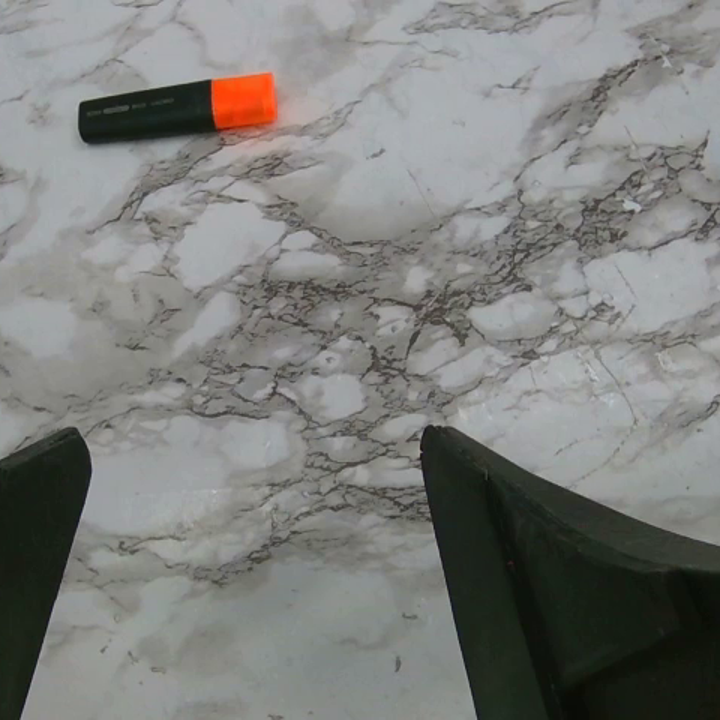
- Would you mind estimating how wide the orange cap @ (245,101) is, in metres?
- 0.031m
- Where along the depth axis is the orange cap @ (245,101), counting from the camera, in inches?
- 11.8in
